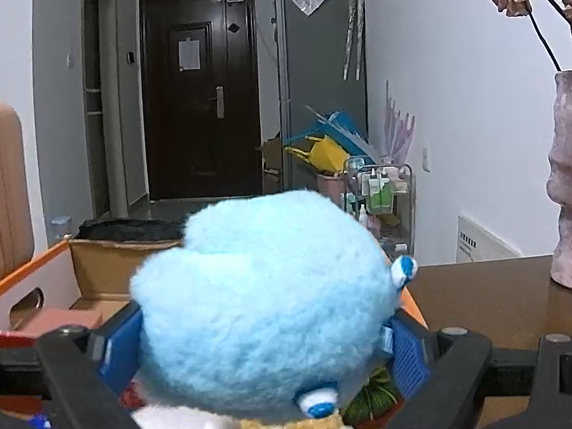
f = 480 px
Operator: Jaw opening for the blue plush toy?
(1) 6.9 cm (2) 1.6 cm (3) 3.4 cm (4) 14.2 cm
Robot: (1) 6.9 cm
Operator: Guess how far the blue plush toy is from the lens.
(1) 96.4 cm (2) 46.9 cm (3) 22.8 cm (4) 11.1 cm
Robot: (4) 11.1 cm
